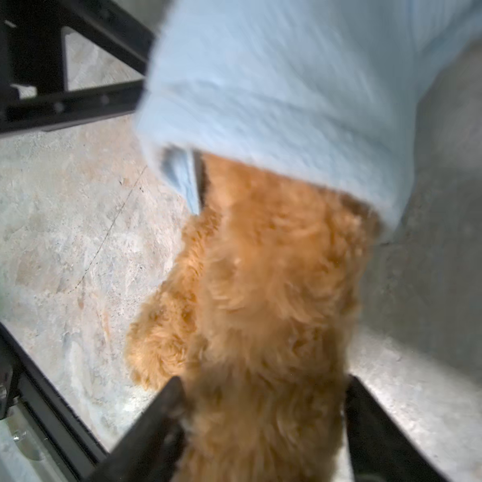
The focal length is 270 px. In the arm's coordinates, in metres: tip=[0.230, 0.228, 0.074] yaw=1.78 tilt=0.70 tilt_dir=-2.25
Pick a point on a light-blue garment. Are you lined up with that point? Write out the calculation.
Light-blue garment: pixel (287, 86)
Spot straight below the gripper: (259, 392)
Error right in the image: about 0.023 m
Error up in the image: about 0.081 m
Image right, in the arm's axes = (cos(yaw), sin(yaw)) = (cos(1.78), sin(1.78)) = (-0.208, 0.978)
Image up, in the arm's axes = (-sin(yaw), cos(yaw)) = (-0.978, -0.208)
Move = error right * image right + error up * image up = 0.023 * (-0.208, 0.978) + 0.081 * (-0.978, -0.208) = (-0.084, 0.006) m
New position = tip + move = (0.230, 0.228) + (-0.084, 0.006) = (0.146, 0.234) m
Distance to move = sqrt((-0.084)^2 + 0.006^2) = 0.084 m
Lined up (within 0.02 m)? 0.084 >= 0.02, so no
